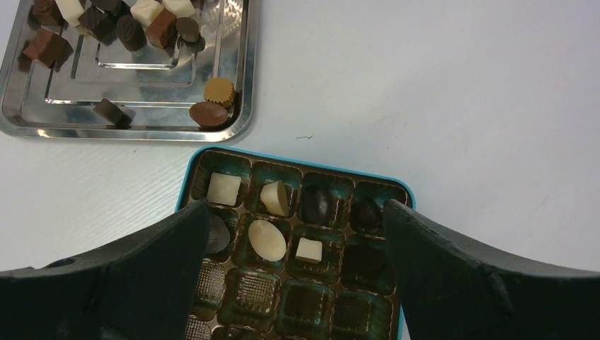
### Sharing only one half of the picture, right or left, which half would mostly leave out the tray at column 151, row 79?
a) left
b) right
b) right

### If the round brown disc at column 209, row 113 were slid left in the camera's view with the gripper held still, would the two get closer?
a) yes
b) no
b) no

